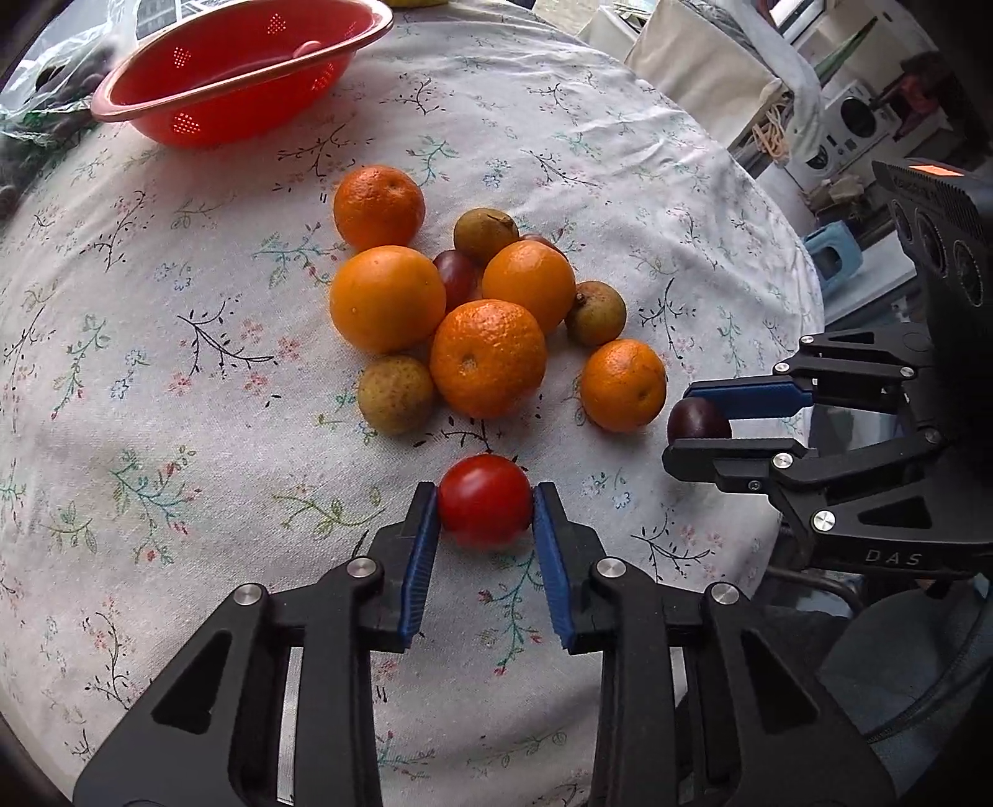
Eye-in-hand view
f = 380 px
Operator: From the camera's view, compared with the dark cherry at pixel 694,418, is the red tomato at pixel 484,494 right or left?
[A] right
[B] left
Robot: [B]
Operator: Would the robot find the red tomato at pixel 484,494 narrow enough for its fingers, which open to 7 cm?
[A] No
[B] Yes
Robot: [B]
